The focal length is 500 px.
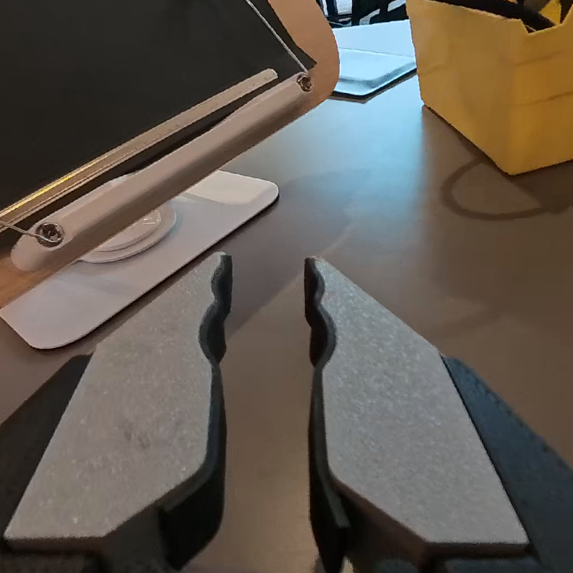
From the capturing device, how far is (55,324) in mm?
325

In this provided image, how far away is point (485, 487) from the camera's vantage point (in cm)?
7.0

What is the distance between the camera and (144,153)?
0.269 metres

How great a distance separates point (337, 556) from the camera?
0.168 m

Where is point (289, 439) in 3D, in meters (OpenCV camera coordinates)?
(0.001, 0.069, 0.220)

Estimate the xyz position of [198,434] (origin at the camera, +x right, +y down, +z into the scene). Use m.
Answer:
(-0.014, 0.024, 0.077)

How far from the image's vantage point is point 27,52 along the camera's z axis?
0.249 meters

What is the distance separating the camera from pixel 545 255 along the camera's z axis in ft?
0.921

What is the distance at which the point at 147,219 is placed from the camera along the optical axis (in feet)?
1.325

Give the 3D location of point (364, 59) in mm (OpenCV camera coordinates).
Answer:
(95, -279, 628)

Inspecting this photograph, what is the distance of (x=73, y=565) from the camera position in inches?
2.32

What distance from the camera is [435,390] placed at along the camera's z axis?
8.7 centimetres
